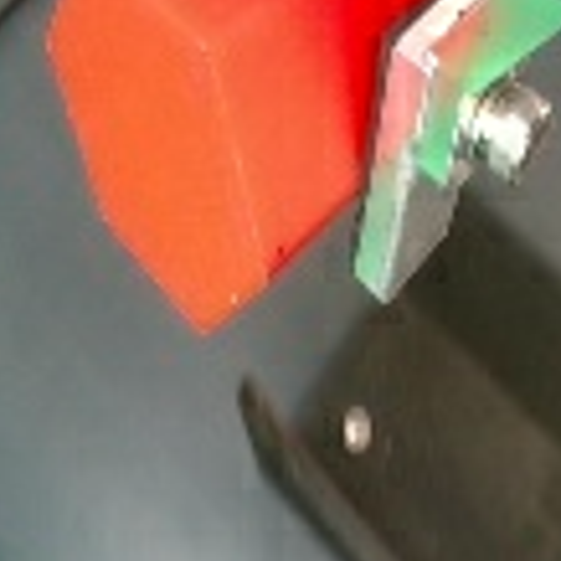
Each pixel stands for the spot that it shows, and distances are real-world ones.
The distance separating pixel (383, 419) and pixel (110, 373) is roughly 11.1cm.
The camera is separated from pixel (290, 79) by 11.3cm.
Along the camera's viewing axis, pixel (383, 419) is 30.6cm out.
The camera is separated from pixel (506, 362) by 30.3cm.
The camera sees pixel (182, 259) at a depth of 12.8cm.
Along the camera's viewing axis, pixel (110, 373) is 32.7cm out.
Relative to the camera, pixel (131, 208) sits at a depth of 13.4cm.
